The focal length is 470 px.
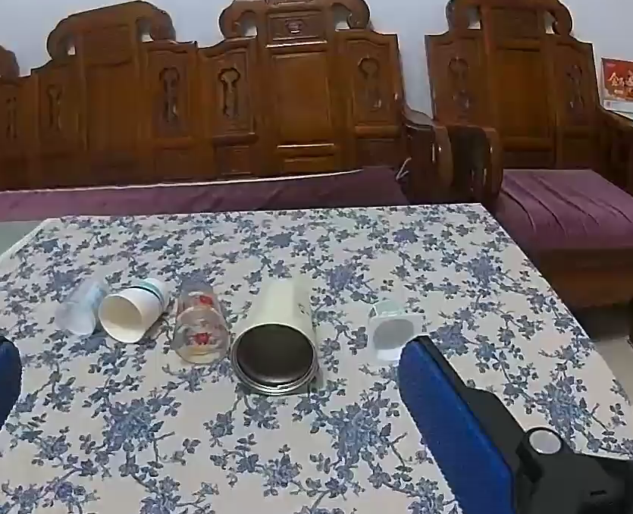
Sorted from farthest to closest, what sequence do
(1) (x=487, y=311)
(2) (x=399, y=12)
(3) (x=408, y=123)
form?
(2) (x=399, y=12) > (3) (x=408, y=123) > (1) (x=487, y=311)

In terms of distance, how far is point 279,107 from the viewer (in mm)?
1545

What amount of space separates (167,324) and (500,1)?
5.140ft

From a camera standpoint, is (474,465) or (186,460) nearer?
(474,465)

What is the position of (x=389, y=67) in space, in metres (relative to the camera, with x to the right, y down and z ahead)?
(0.273, -0.638, 1.507)

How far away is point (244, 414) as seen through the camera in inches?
18.40

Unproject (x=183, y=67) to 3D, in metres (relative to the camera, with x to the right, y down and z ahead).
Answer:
(-0.457, -0.676, 1.513)

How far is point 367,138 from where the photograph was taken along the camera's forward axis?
1559 millimetres

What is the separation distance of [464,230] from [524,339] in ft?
1.120

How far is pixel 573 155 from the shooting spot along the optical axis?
153.1 centimetres

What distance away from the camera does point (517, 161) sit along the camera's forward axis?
5.129 ft

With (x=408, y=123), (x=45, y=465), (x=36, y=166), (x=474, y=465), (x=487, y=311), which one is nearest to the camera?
(x=474, y=465)

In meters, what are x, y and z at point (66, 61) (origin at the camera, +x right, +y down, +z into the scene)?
(-0.943, -0.759, 1.498)

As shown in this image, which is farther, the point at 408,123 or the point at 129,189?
the point at 129,189

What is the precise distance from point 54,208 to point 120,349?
105.7 cm

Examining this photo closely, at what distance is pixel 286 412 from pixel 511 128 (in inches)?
56.66

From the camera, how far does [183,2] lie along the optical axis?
145.8 centimetres

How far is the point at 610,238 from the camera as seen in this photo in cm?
104.4

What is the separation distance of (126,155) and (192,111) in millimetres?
301

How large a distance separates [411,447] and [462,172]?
0.877 meters

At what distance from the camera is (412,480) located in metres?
0.388

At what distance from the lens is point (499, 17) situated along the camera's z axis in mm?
1442

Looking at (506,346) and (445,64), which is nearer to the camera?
(506,346)
